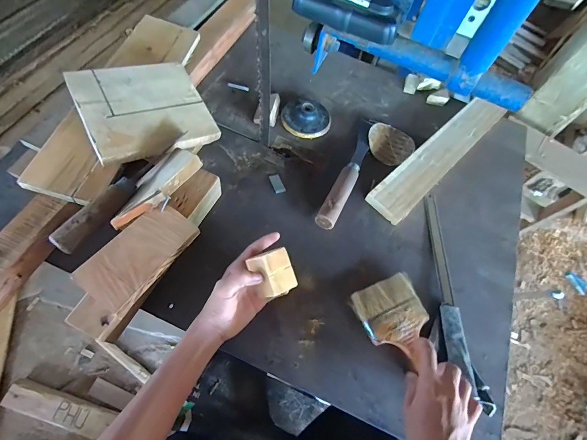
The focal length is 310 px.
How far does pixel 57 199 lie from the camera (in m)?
0.43

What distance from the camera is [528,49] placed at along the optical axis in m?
2.17

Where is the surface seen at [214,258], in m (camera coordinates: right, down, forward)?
(-0.110, 0.054, 0.435)

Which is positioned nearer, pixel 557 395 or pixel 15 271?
pixel 15 271

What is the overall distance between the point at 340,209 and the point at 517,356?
1235 mm

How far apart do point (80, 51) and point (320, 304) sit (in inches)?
56.72

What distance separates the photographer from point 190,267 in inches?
17.24

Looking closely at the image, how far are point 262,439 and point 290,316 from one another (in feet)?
0.49

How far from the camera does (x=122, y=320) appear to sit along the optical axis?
371 millimetres

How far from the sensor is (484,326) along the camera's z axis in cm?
44.7

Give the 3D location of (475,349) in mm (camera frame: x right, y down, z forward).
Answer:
(254, 181, 436)

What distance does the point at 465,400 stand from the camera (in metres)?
0.35

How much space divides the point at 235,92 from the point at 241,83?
0.101ft

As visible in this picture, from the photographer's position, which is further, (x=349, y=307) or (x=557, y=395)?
(x=557, y=395)

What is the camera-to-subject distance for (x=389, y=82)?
67.8cm

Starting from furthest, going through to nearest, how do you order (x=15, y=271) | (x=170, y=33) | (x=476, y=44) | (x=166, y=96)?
1. (x=170, y=33)
2. (x=166, y=96)
3. (x=15, y=271)
4. (x=476, y=44)

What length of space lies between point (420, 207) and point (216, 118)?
389mm

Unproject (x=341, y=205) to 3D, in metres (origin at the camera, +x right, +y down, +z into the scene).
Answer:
(0.074, -0.022, 0.480)

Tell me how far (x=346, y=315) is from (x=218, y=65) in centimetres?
53.7

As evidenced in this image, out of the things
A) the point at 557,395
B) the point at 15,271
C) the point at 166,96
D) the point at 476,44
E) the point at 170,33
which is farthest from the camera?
the point at 557,395

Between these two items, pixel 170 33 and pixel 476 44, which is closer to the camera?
pixel 476 44

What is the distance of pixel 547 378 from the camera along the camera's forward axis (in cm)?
120.1

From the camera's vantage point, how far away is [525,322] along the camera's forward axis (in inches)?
52.05
